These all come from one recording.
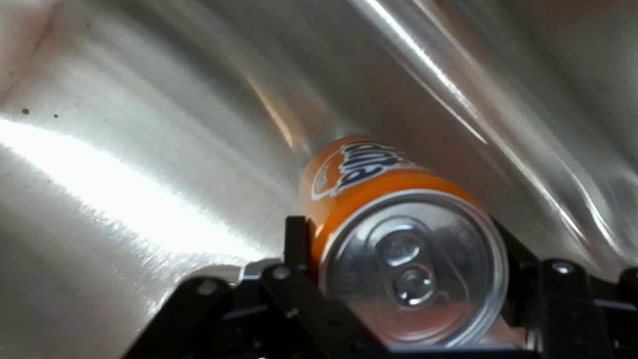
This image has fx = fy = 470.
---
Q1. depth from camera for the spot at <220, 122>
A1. Relative to the camera, the spot at <220, 122> sits at a depth of 0.22 m.

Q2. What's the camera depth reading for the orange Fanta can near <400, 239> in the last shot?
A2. Along the camera's viewing axis, the orange Fanta can near <400, 239> in the last shot is 0.14 m out.

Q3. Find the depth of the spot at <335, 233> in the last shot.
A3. In camera coordinates, the spot at <335, 233> in the last shot has a depth of 0.14 m.

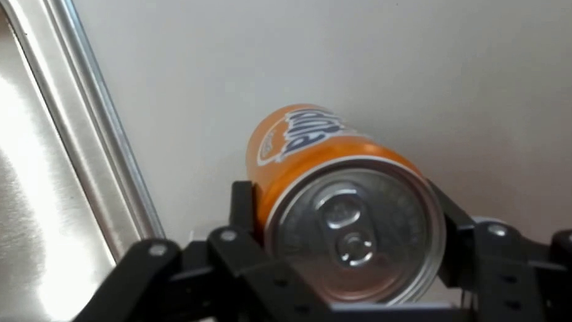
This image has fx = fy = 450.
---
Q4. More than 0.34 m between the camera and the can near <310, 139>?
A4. no

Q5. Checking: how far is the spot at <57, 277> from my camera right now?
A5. The spot at <57, 277> sits 0.38 m from the camera.

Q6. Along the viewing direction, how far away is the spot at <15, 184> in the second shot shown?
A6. The camera is separated from the spot at <15, 184> in the second shot shown by 0.35 m.

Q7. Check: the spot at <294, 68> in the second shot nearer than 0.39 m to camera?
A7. yes

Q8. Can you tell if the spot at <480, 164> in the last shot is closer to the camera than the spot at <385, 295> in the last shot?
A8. no

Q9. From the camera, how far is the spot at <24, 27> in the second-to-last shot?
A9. The spot at <24, 27> in the second-to-last shot is at a depth of 0.19 m.

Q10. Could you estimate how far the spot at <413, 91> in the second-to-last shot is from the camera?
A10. The distance between the lens and the spot at <413, 91> in the second-to-last shot is 0.22 m.

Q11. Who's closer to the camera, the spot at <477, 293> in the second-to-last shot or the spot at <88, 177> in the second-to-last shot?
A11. Out of the spot at <477, 293> in the second-to-last shot and the spot at <88, 177> in the second-to-last shot, closest to the camera is the spot at <477, 293> in the second-to-last shot.

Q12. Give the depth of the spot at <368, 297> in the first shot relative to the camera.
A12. The spot at <368, 297> in the first shot sits 0.14 m from the camera.

